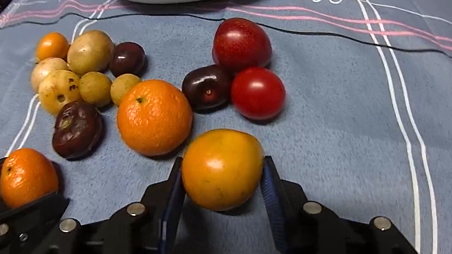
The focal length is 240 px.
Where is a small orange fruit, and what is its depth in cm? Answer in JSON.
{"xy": [153, 118], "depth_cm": 12.0}
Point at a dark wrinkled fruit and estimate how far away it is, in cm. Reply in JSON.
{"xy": [77, 132], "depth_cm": 13.2}
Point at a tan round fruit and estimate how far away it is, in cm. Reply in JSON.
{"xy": [58, 88], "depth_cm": 14.6}
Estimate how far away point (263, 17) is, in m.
0.209
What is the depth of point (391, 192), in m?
0.107
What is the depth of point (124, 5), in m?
0.250
